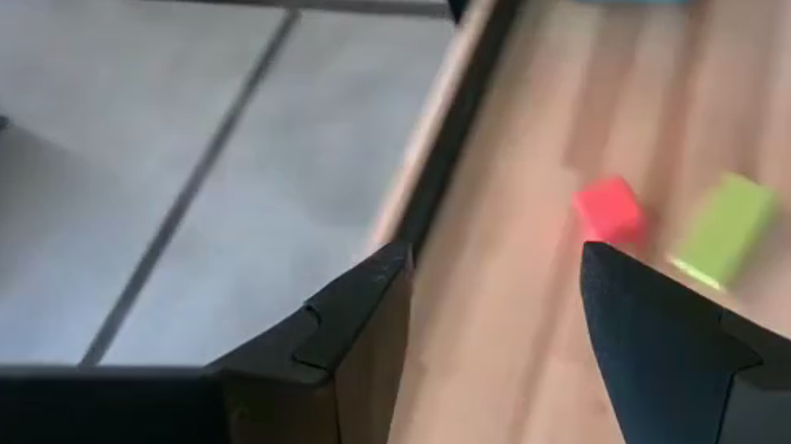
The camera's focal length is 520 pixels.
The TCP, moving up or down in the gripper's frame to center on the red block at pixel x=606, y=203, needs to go 5.7 centimeters down.
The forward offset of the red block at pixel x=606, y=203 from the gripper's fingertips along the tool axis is 17.0 centimeters.
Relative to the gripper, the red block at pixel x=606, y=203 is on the right.
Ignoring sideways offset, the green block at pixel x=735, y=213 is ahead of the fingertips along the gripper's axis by 15.9 centimeters.
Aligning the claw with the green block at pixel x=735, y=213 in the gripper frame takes 13.8 centimeters to the right and 5.8 centimeters down.
